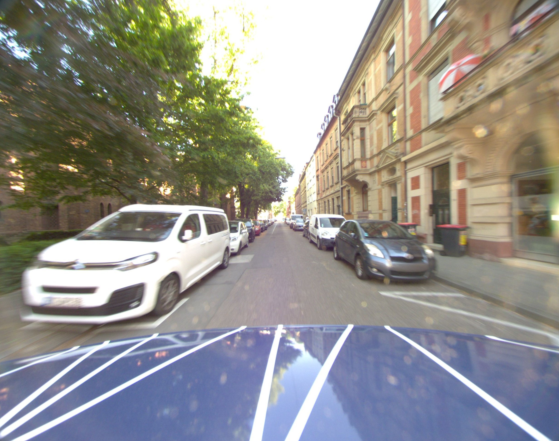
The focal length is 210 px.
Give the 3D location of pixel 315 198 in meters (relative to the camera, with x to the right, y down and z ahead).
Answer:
(6.28, -3.81, 35.84)

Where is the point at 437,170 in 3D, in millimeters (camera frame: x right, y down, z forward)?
(6506, -2039, 8529)

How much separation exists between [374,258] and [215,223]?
434 cm

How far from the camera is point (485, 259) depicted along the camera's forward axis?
6.08 meters

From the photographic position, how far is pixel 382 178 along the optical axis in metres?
12.5

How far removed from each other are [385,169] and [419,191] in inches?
133

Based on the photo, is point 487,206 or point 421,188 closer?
point 487,206

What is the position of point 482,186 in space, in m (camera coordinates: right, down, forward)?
(6.08, -1.03, 6.18)

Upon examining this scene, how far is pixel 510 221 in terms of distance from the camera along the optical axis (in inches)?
226

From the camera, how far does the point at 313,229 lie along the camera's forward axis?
11495 mm

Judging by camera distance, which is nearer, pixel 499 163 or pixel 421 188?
pixel 499 163

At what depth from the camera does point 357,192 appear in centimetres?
1620

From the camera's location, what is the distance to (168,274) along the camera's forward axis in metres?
3.56

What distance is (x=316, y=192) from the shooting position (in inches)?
1327

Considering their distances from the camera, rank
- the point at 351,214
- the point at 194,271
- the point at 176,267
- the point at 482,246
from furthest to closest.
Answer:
the point at 351,214 > the point at 482,246 > the point at 194,271 > the point at 176,267

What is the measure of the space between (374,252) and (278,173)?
1784 cm

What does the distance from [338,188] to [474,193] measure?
15050 mm

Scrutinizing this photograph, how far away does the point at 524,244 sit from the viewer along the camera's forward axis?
5577 millimetres

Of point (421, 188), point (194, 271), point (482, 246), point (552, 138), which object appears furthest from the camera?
point (421, 188)

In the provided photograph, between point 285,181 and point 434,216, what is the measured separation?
29.8m

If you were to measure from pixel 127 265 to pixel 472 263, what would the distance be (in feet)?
29.4

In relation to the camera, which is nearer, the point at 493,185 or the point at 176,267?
the point at 176,267

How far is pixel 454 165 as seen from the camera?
7.27 m
